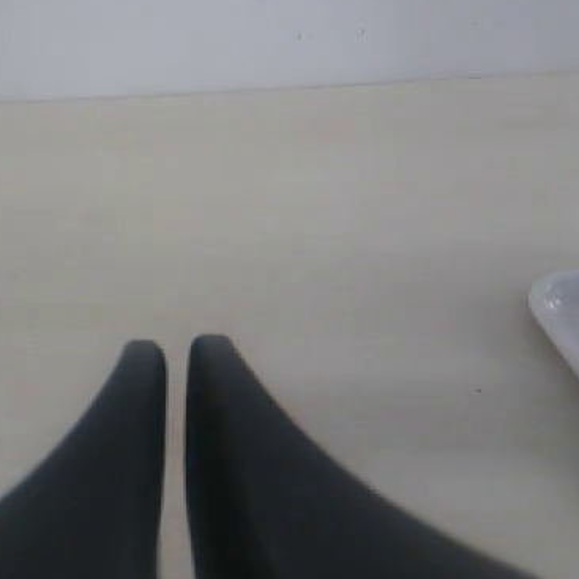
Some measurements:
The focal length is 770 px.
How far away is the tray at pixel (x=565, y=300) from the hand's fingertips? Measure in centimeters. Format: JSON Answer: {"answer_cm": 35.4}
